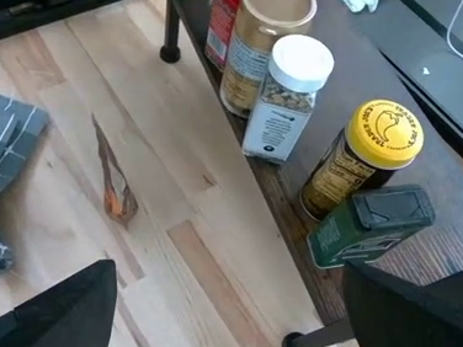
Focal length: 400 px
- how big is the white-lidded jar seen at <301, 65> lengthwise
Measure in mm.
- 101 millimetres.
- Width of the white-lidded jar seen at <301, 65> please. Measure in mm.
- 40 millimetres.
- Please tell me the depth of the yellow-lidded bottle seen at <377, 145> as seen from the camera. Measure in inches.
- 9.9 inches.
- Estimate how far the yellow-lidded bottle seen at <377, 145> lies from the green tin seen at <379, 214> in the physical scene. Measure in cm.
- 4.5 centimetres.
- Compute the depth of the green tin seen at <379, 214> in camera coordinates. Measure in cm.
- 26.0 centimetres.
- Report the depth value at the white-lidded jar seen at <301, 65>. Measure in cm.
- 27.1 centimetres.
